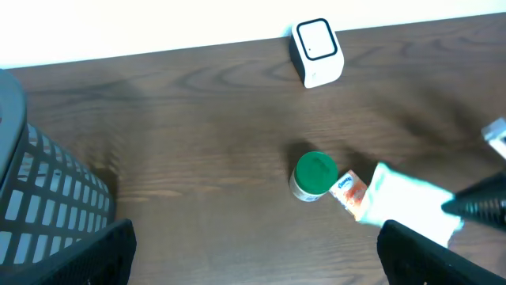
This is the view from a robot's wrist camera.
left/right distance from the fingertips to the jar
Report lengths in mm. right 92
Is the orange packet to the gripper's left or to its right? right
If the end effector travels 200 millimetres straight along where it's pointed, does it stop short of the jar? Yes.
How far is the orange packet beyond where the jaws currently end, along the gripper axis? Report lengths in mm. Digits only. 297
